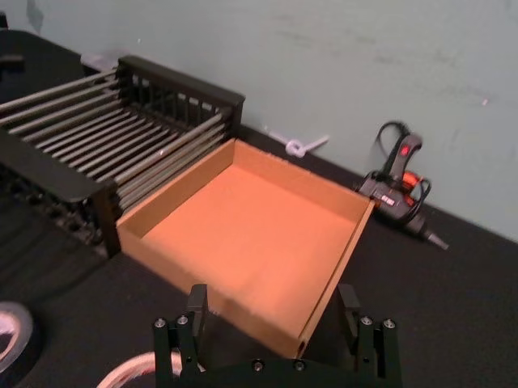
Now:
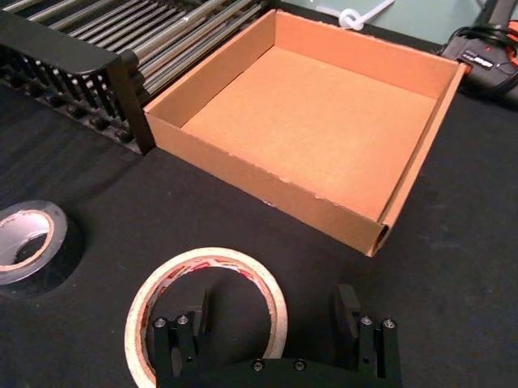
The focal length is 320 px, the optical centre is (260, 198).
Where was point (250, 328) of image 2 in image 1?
out of view
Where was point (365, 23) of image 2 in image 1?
[306, 152]
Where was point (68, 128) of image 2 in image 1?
[41, 226]
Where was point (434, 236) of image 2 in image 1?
[345, 345]
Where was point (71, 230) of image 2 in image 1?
[34, 332]
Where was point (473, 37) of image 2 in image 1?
[380, 180]
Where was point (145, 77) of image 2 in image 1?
[121, 197]
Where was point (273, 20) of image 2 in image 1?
[233, 146]
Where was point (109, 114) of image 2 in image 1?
[84, 220]
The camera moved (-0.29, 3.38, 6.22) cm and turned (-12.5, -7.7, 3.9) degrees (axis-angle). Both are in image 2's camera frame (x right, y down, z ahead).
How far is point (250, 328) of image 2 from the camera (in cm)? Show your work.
In image 1: out of view, so can't triangulate
Depth by eye ≈ 18.8 cm
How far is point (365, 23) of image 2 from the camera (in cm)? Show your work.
In image 1: (306, 152)
Lens distortion: small
Without the rotation = (306, 152) rotated by (12.5, 7.7, -3.9) degrees = (349, 70)
Disparity in y = 70 - 23 = 47 px
Pixels from centre = 70 - 198 = -128 px
Depth = (focal length · move down - pixels from centre · move ahead) / disparity = (320 · 3.38 - (-128) · 6.22) / 47 = (1081.6 - (-796.16)) / 47 = 1877.76 / 47 = 40.0 cm
